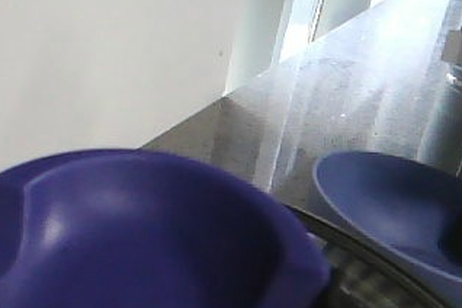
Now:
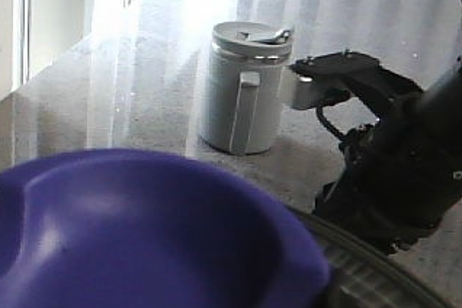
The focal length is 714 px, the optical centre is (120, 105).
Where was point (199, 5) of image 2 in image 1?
[411, 36]
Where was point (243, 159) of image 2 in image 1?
out of view
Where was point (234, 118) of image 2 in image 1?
[460, 154]
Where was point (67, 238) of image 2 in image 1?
moved
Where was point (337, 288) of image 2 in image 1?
on the gripper
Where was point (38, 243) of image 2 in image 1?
moved
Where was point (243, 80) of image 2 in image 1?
out of view
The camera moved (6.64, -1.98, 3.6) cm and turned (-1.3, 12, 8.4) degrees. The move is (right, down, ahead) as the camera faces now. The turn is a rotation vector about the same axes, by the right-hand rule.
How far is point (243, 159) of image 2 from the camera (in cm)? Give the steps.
Same point in image 1: out of view, so can't triangulate
Depth by eye: about 75.1 cm
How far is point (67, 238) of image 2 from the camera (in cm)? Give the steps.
Same point in image 1: it moved, so can't triangulate
Depth by eye: about 10.3 cm
